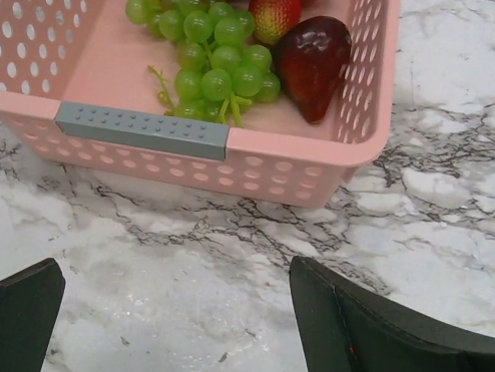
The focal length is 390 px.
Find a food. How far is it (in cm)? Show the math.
Pixel: (312, 56)
Edge pixels: (293, 29), (337, 88)
Span in pixels = sqrt((337 - 293)**2 + (88 - 29)**2) = 74 px
Actual span ~ 4.5 cm
Depth = focal length * actual span / span in pixels = 390 * 4.5 / 74 = 23.7 cm
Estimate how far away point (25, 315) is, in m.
0.115
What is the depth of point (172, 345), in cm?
21.6
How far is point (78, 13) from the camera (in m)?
0.287
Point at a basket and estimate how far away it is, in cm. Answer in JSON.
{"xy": [53, 61], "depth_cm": 26.9}
